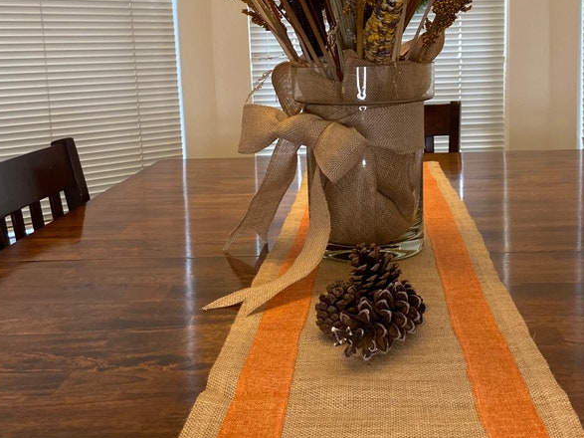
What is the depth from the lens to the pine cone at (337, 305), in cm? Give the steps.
Edge pixels: (349, 282), (318, 328)
Physical span across the line of sight: about 4.8 cm
Span in the image = sqrt((349 - 318)^2 + (328 - 282)^2) = 55 px
Focal length: about 780 px
Depth = focal length * physical span / span in the image = 780 * 4.8 / 55 = 68.1 cm
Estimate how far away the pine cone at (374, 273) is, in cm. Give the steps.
Edge pixels: (350, 273), (400, 273)
Physical span across the line of sight: about 4.5 cm
Span in the image = 400 - 350 = 50 px
Depth = focal length * physical span / span in the image = 780 * 4.5 / 50 = 70.2 cm
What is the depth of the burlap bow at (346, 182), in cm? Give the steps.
Edge pixels: (276, 65), (276, 296)
Physical span across the line of sight: about 25.5 cm
Span in the image = 296 - 65 = 231 px
Depth = focal length * physical span / span in the image = 780 * 25.5 / 231 = 86.1 cm
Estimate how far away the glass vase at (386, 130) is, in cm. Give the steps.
Edge pixels: (350, 53), (350, 252)
Physical span across the line of sight: about 22.3 cm
Span in the image = 252 - 53 = 199 px
Depth = focal length * physical span / span in the image = 780 * 22.3 / 199 = 87.4 cm
